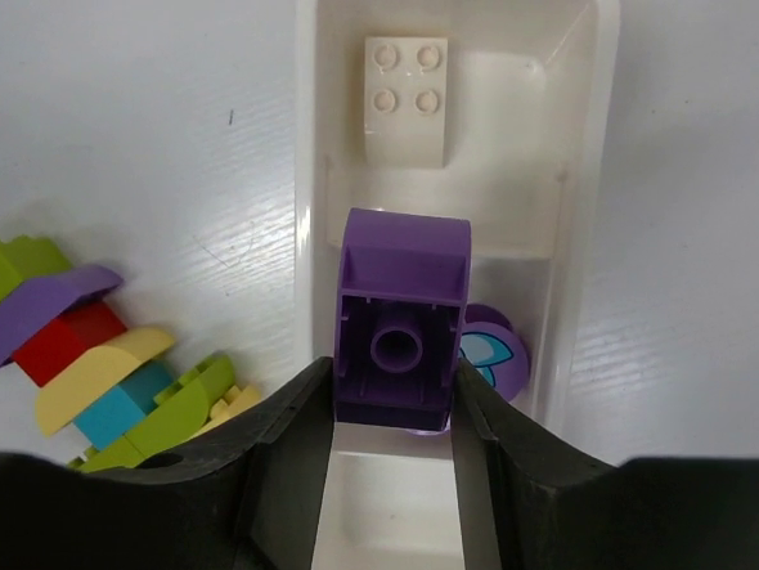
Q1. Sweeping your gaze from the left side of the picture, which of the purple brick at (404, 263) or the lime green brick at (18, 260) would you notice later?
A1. the purple brick

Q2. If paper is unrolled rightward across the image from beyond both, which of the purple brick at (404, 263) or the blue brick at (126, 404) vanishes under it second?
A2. the purple brick

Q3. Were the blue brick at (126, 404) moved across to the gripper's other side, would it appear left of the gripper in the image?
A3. no

